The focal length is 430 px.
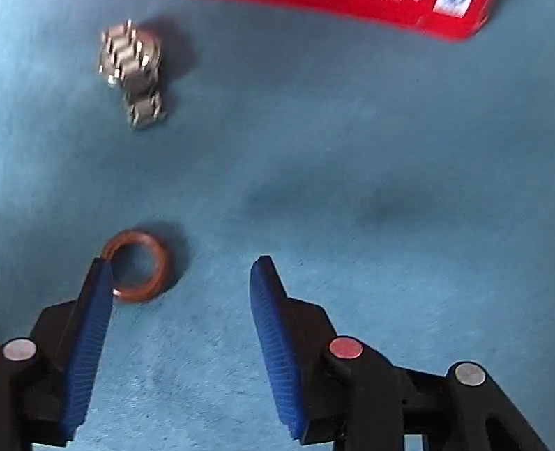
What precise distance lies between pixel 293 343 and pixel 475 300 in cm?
9.9

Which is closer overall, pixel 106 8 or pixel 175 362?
pixel 175 362

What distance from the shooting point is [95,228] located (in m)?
0.16

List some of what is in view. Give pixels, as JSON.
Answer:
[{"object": "silver metal link watch band", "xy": [134, 74]}]

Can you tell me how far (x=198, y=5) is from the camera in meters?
0.18

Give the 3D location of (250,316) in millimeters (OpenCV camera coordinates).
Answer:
(-9, 33, 154)

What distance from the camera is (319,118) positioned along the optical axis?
170 millimetres

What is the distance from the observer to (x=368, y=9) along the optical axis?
17.2 cm

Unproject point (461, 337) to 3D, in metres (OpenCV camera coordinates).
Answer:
(0.073, 0.044, 0.152)

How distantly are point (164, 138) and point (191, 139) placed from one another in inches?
0.46

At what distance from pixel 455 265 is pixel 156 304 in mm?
115

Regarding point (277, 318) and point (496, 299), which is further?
point (496, 299)

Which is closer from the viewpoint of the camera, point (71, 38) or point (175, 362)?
point (175, 362)

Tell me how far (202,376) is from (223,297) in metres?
0.03

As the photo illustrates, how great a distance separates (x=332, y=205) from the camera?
16.3 centimetres

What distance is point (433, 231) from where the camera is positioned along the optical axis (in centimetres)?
16.0

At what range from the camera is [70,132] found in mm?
169

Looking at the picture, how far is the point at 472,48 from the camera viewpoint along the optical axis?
6.94 inches
